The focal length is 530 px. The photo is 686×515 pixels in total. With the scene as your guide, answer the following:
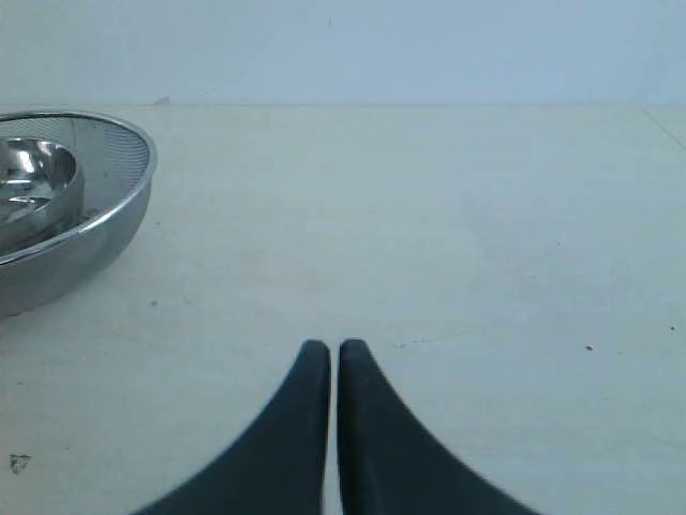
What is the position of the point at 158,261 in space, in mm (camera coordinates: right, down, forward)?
(-144, 21, 414)

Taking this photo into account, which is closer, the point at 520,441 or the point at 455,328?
the point at 520,441

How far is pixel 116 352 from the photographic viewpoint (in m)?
0.34

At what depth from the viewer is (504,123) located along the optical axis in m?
0.61

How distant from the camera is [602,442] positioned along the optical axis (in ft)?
0.93

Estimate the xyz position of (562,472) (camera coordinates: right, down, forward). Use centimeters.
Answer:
(11.2, 12.1, 27.1)

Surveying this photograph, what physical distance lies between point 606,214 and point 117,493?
41.8 centimetres

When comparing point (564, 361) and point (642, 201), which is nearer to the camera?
point (564, 361)

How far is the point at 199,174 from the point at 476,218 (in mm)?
270

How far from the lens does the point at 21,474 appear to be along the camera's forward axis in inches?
10.74

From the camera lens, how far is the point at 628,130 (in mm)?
594

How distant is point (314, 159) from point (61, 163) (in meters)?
0.23

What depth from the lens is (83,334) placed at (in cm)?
35.2

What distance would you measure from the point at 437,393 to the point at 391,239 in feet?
0.50

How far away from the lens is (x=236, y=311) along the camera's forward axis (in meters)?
0.37

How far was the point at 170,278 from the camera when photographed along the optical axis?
39.8cm

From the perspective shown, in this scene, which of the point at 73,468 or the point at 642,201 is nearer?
the point at 73,468
